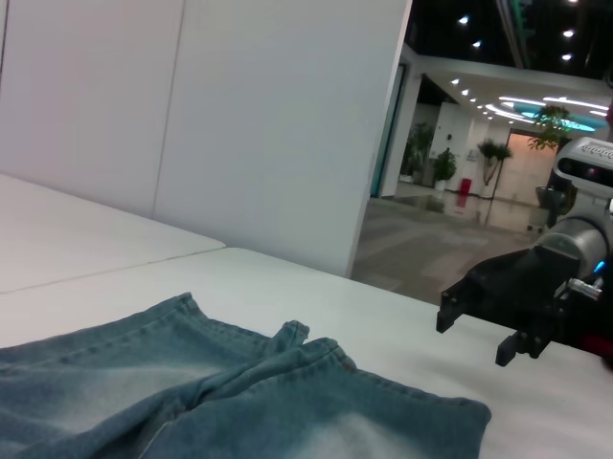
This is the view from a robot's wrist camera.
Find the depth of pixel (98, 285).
Roughly 671 mm.
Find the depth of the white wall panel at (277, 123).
Roughly 984 mm.
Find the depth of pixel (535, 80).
Roughly 4961 mm.
